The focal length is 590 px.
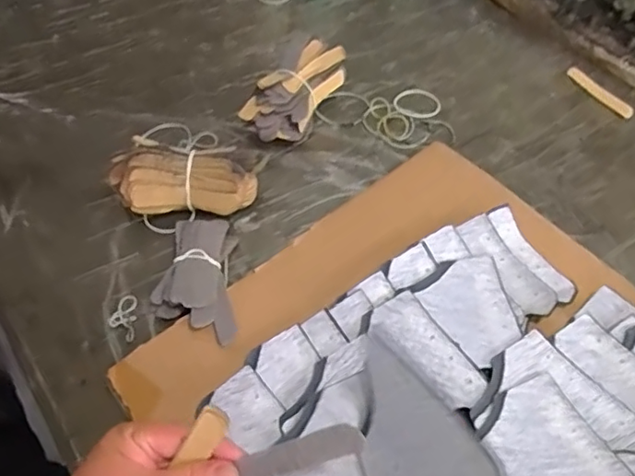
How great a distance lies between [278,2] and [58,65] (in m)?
0.270

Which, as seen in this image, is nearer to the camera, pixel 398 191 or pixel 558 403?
pixel 558 403

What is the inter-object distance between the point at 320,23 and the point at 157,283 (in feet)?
1.313

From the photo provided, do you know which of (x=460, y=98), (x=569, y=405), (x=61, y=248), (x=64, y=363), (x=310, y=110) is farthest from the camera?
(x=460, y=98)

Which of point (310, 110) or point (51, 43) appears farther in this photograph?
point (51, 43)

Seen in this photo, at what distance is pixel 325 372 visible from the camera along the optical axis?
410mm

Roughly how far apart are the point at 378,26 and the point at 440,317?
0.416 metres

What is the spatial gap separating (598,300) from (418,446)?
0.758 ft

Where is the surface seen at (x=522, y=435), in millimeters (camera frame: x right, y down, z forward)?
(135, 130, 376)

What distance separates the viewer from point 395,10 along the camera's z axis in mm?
735

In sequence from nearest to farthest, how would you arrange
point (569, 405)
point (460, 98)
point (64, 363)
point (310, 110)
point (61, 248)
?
point (569, 405)
point (64, 363)
point (61, 248)
point (310, 110)
point (460, 98)

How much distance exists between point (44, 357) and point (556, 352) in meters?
0.378

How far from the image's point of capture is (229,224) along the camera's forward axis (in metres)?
0.522

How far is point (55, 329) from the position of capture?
455 mm

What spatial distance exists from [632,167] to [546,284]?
0.628ft

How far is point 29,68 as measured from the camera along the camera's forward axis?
65.7cm

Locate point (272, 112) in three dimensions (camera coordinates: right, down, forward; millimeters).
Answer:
(-42, -117, 561)

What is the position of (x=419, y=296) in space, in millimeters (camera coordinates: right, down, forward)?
(80, 46, 450)

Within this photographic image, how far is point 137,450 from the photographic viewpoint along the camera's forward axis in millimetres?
333

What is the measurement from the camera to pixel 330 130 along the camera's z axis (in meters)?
0.602

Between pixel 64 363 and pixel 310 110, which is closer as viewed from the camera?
pixel 64 363

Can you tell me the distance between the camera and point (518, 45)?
2.230 ft

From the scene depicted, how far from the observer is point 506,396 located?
1.290ft
